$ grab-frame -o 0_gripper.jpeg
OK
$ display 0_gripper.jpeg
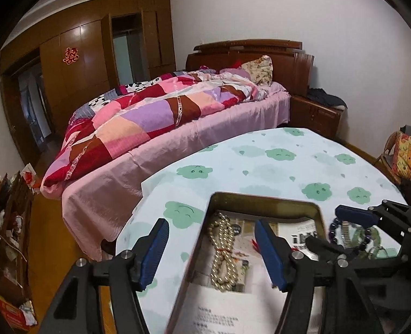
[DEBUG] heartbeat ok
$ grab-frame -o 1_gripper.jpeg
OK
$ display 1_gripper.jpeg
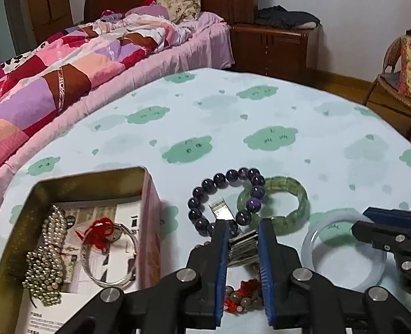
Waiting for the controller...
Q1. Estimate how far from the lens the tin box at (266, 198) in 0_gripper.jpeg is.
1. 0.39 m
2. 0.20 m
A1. 2.

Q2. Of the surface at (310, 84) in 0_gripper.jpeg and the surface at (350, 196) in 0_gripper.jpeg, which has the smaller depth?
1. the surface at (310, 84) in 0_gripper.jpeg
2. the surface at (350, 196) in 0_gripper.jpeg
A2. 2.

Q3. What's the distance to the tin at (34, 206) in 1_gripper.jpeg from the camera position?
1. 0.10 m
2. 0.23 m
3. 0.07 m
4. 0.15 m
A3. 2.

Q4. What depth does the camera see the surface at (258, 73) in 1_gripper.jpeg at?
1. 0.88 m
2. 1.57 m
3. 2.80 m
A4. 2.

